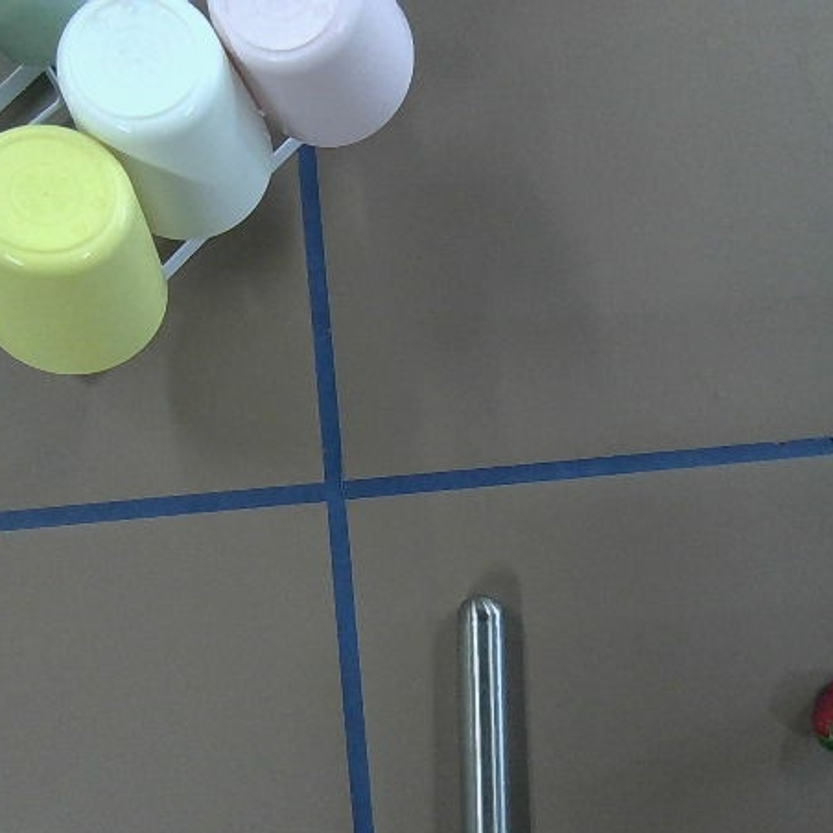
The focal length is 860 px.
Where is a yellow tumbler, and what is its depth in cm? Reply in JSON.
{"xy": [65, 268], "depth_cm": 29.3}
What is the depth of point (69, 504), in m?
0.433
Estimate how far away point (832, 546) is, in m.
0.449
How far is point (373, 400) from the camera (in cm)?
44.6
